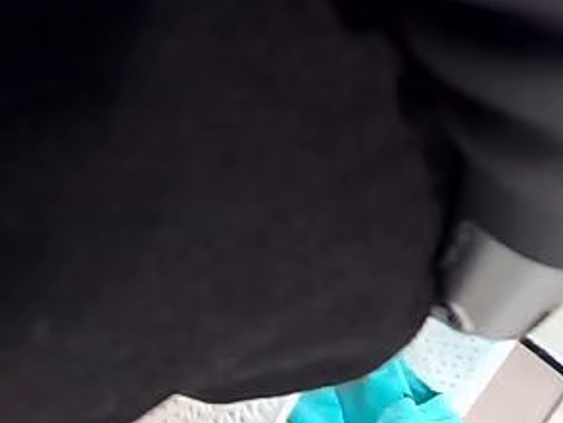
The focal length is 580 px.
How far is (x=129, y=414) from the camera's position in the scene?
0.081 metres

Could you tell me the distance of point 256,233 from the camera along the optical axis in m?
0.075

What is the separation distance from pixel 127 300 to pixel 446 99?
4.5 centimetres

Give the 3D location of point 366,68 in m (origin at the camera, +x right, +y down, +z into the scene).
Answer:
(0.011, -0.018, 0.073)

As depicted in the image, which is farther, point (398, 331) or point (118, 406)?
point (398, 331)

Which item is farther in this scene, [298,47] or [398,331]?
[398,331]

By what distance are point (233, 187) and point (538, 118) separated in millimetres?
35

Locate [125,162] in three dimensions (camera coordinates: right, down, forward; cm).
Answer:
(-1.6, -0.5, 6.1)

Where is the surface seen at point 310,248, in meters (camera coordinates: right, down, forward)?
(0.004, 0.005, 0.080)

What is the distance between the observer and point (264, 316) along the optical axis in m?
0.082

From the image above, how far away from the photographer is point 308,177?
79 mm

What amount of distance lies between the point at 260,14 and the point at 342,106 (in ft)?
0.061

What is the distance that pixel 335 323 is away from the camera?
9.2 centimetres

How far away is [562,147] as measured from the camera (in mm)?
63

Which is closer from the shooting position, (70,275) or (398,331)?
(70,275)

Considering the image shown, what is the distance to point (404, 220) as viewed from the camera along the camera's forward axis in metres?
0.087

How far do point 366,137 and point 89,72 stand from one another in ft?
0.127

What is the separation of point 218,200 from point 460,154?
36 millimetres

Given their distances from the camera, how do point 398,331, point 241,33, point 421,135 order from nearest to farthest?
point 241,33 → point 421,135 → point 398,331

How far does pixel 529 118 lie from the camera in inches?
2.46

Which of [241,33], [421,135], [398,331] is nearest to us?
[241,33]

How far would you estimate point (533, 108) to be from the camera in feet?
0.200

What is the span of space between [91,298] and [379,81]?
0.044 meters
